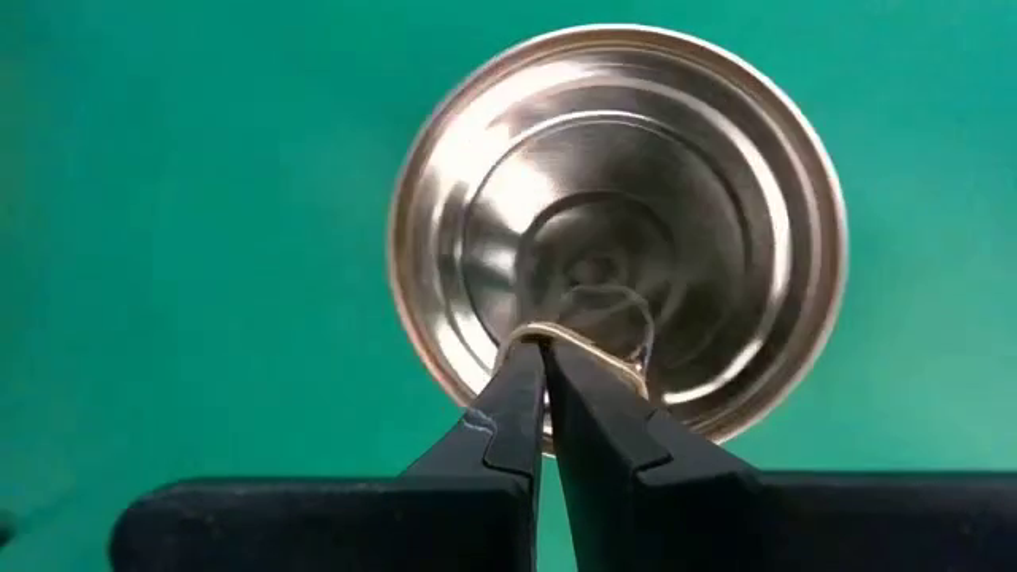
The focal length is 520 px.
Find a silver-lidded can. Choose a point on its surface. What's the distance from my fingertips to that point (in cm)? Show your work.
Where the fingertips would meet: at (555, 371), depth ~ 10.9 cm
Silver-lidded can: at (620, 164), depth ~ 13.0 cm
Ahead = object depth - fingertip depth = 13.0 - 10.9 = 2.1 cm
Right of the fingertips ~ 1.8 cm
Down from the fingertips ~ -4.8 cm
Distance = sqrt(ahead**2 + right**2 + down**2) = sqrt(2.1**2 + 1.8**2 + (-4.8)**2) = 5.5 cm
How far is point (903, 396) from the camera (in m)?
0.135
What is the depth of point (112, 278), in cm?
18.9
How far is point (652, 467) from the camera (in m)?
0.059
